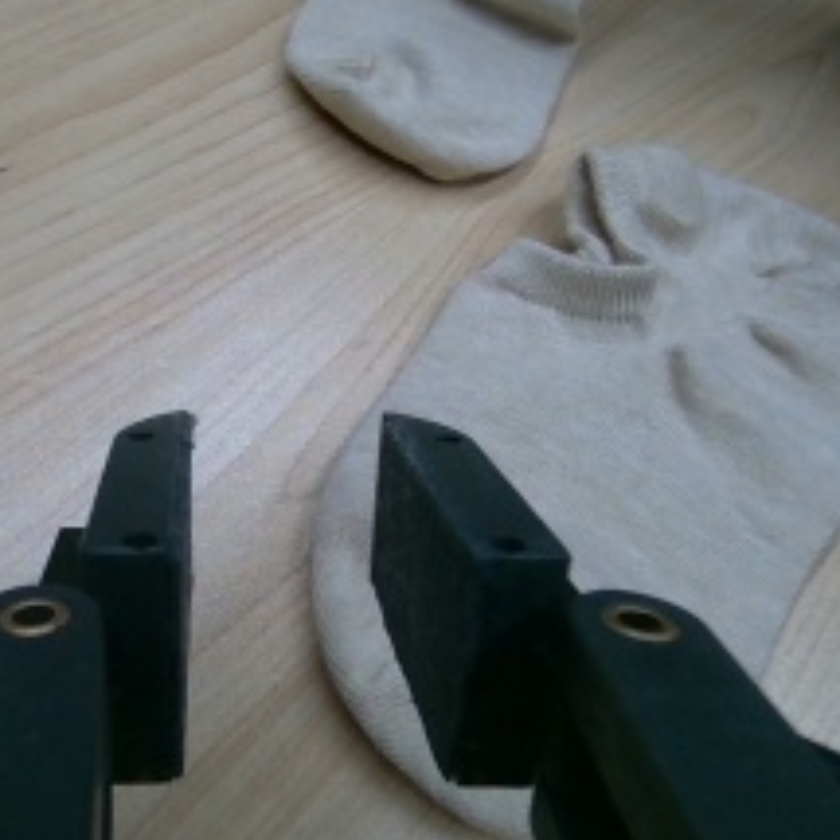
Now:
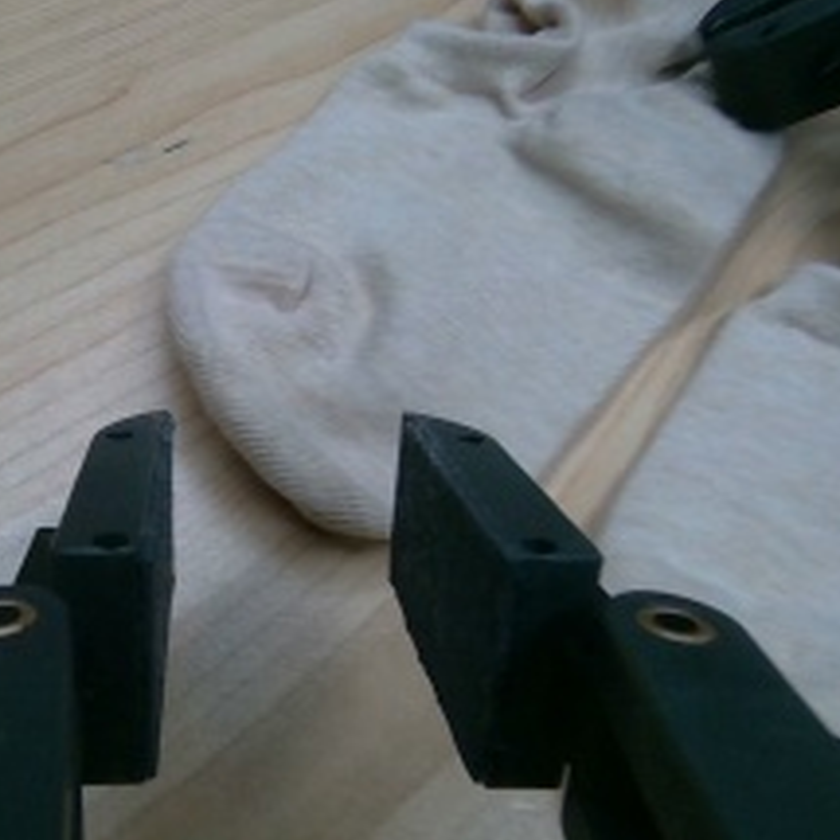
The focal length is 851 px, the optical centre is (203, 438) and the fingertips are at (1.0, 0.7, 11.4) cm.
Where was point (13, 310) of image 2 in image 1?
out of view
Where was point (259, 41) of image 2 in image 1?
[74, 77]
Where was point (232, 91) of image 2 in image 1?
[48, 122]
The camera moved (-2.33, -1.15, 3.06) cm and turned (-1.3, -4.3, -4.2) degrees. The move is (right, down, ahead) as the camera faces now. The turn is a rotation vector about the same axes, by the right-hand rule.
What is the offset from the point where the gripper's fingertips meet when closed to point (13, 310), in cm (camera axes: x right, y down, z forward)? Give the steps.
Same point in image 1: out of view, so can't triangulate
Estimated depth: about 14.9 cm
Right of the camera = (x - centre x) * depth / focal length = (13 - 203) * 14.9 / 851 = -3.3 cm
Down from the camera = (y - centre y) * depth / focal length = (310 - 438) * 14.9 / 851 = -2.2 cm
Offset = (right, down, depth) - fingertips = (-3.3, -2.2, 14.9) - (1.0, 0.7, 11.4) = (-4.3, -2.9, 3.5) cm
Between the fingers? no
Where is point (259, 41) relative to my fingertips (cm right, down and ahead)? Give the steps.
Same point in image 1: (74, 77)
Lens distortion: small
Corrected for the turn = (74, 77) rotated by (1.3, 4.3, 4.2) degrees = (165, 51)
Parallax in x = 165 - 259 = -94 px
Pixels from centre = 165 - 203 = -38 px
Depth = (focal length * move right - pixels from centre * move ahead) / parallax = (851 * (-2.33) - (-38) * 3.06) / (-94) = (-1982.83 - (-116.28)) / (-94) = -1866.55 / (-94) = 19.9 cm
Right of the camera = (x - centre x) * depth / focal length = (259 - 203) * 19.9 / 851 = 1.3 cm
Down from the camera = (y - centre y) * depth / focal length = (41 - 438) * 19.9 / 851 = -9.3 cm
Offset = (right, down, depth) - fingertips = (1.3, -9.3, 19.9) - (1.0, 0.7, 11.4) = (0.3, -10.0, 8.5) cm
Between the fingers? no
